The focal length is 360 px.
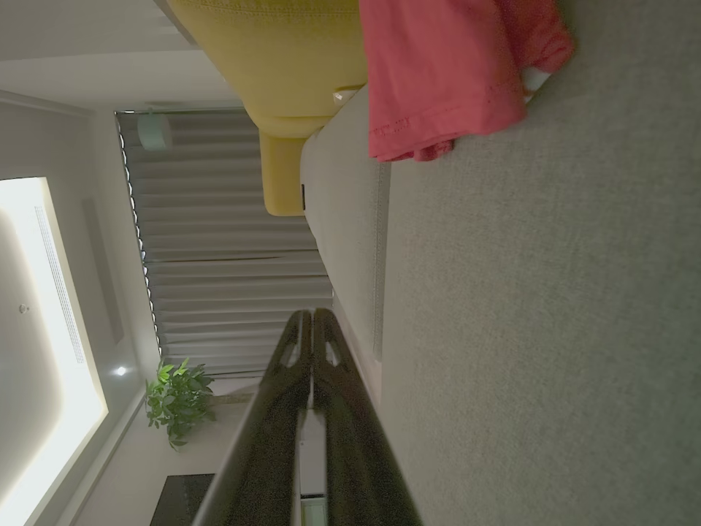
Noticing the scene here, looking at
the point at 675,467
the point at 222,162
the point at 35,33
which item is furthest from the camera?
the point at 222,162

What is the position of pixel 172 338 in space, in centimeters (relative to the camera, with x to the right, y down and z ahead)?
(-214.0, 90.6, 406.4)

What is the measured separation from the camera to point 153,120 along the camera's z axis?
301.6 centimetres

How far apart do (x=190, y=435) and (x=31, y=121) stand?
3.06 metres

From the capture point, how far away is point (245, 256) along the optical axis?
3.96 meters

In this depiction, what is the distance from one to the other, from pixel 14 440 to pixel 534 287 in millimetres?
3312

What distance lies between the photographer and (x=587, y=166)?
0.478 ft

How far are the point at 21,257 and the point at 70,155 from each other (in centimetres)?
118.2

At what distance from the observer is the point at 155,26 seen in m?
1.57

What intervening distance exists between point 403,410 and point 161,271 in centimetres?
413.5

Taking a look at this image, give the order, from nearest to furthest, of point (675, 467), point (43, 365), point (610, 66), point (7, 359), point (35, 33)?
1. point (675, 467)
2. point (610, 66)
3. point (35, 33)
4. point (7, 359)
5. point (43, 365)

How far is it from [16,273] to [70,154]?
4.329 feet

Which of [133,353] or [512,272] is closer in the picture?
[512,272]

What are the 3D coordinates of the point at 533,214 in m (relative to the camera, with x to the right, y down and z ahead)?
(0.081, -0.021, 0.172)

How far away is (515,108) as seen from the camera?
6.16 inches

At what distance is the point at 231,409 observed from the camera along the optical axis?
370.5cm

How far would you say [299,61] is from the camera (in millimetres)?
651

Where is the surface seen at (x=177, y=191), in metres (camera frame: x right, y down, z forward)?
(-1.821, -0.765, 3.674)

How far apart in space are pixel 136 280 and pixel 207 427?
1.82 metres

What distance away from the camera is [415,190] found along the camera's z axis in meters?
0.31

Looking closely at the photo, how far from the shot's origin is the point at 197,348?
413.7 cm

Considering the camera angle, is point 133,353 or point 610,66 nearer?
point 610,66

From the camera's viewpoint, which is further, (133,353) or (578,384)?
(133,353)
